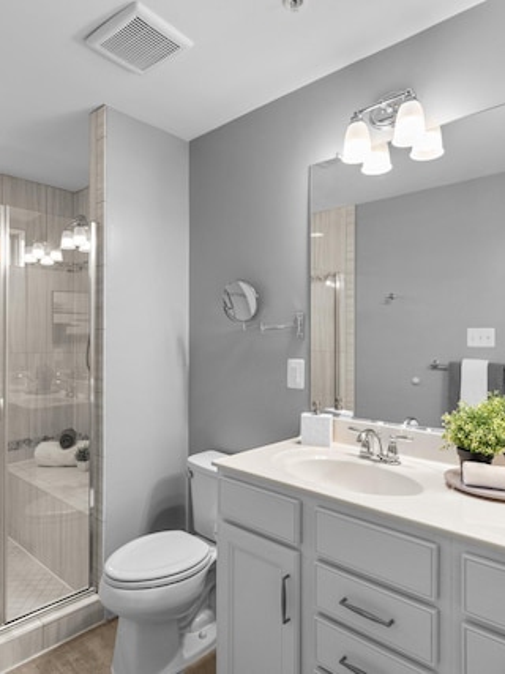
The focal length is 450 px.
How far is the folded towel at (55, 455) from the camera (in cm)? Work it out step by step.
Edge pixels: (33, 453), (75, 453)
Actual size ≈ 20.8 cm
Size in pixels = 75 - 33 = 42 px
Depth = focal length · actual size / size in pixels = 450 · 20.8 / 42 = 222.9 cm
